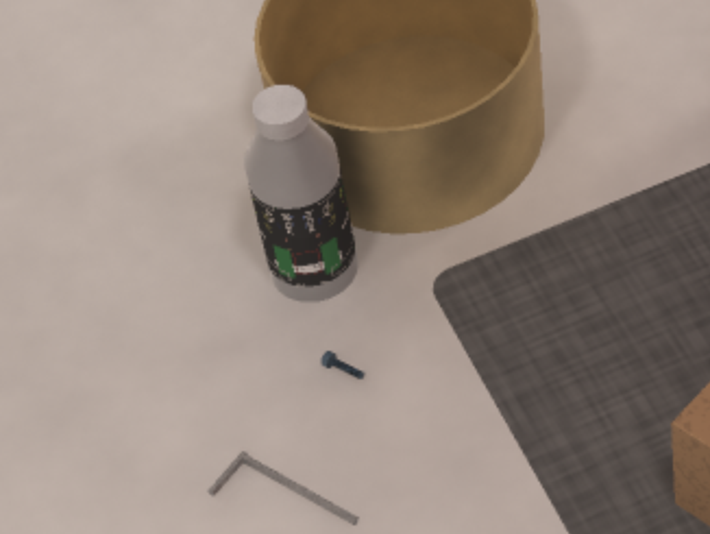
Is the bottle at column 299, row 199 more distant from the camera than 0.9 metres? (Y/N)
Y
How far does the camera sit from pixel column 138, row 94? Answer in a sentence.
It's roughly 1.59 metres from the lens.
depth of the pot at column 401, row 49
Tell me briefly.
1.58 metres or so.
